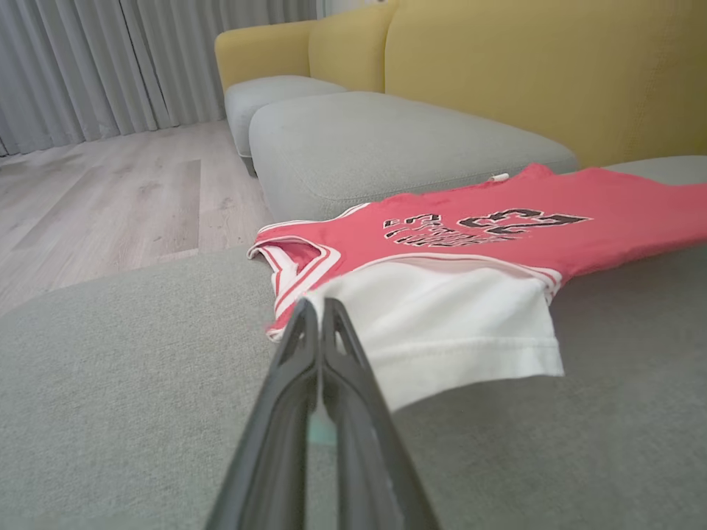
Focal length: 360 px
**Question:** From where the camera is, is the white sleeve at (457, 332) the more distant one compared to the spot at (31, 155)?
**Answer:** No

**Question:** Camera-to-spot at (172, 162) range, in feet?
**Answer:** 6.9

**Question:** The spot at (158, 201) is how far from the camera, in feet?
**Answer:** 5.1

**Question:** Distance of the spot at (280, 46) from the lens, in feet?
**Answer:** 7.9

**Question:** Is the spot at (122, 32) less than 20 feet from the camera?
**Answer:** Yes

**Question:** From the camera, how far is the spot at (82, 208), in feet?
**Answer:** 5.1

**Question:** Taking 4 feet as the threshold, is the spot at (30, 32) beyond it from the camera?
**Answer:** Yes

